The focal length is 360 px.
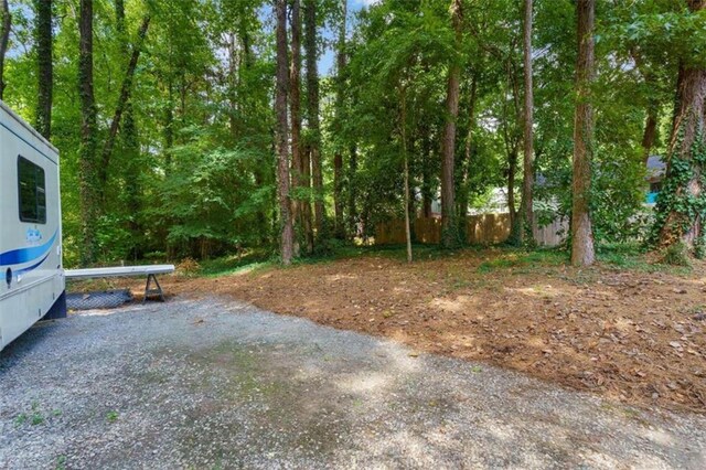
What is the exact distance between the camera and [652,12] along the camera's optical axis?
6074 millimetres

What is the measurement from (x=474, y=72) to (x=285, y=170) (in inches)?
349

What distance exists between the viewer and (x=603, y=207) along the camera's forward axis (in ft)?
27.2

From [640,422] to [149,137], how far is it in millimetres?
17677

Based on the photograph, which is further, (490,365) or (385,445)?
(490,365)

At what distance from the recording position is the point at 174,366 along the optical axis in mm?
3703

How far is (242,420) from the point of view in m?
2.66

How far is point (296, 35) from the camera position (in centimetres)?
1208

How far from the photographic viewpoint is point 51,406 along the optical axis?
293cm

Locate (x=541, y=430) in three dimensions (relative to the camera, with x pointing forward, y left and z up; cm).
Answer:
(249, -128, -133)

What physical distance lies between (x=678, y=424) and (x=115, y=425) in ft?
13.1

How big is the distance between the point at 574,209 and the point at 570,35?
28.0ft

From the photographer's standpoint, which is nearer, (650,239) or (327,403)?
(327,403)

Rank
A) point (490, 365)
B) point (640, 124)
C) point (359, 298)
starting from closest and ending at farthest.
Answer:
point (490, 365) < point (359, 298) < point (640, 124)

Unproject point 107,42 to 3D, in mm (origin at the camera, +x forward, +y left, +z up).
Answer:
(13617, 9162, 7186)

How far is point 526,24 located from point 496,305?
31.5 feet

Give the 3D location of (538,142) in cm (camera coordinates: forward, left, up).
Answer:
(1298, -661, 328)

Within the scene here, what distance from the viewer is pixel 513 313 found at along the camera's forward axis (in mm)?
4691

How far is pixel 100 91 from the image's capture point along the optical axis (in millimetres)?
14047

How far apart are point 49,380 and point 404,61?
26.7 feet

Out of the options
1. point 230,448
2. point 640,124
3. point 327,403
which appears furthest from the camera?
point 640,124

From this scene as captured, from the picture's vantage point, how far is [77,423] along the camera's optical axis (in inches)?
105
